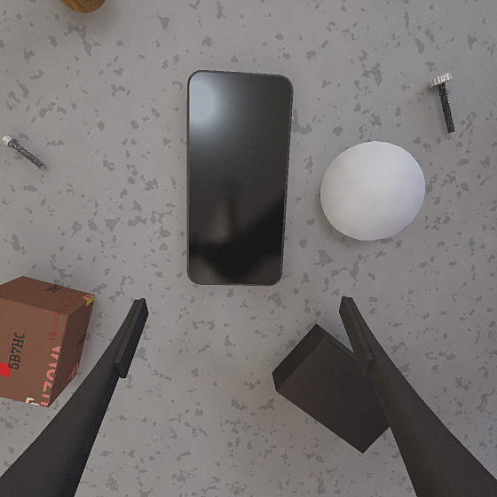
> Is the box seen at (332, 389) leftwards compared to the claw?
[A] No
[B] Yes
[A] No
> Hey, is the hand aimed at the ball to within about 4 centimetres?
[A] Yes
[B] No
[B] No
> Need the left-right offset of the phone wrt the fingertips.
0.4 centimetres to the left
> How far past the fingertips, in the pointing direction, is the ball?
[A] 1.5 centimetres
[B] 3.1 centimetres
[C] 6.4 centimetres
[C] 6.4 centimetres
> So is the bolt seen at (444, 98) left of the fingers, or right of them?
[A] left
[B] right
[B] right
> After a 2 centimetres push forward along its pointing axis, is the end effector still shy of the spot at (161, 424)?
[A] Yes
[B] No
[A] Yes
